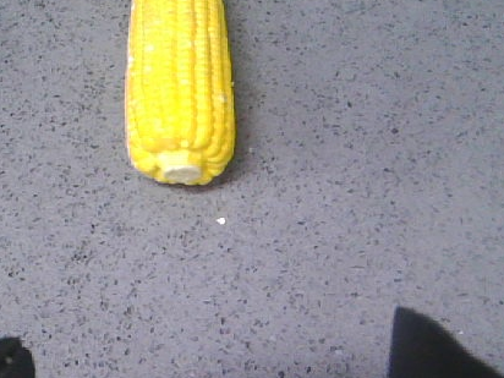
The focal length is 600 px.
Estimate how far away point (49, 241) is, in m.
0.28
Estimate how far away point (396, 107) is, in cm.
31.5
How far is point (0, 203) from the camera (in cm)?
29.1
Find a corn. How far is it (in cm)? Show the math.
Position in the image: (179, 72)
Edge pixels: (129, 58), (229, 58)
Size in the image = 229 - 129 = 100 px
Real size: about 4.8 cm
Depth = focal length * real size / size in the image = 600 * 4.8 / 100 = 28.8 cm
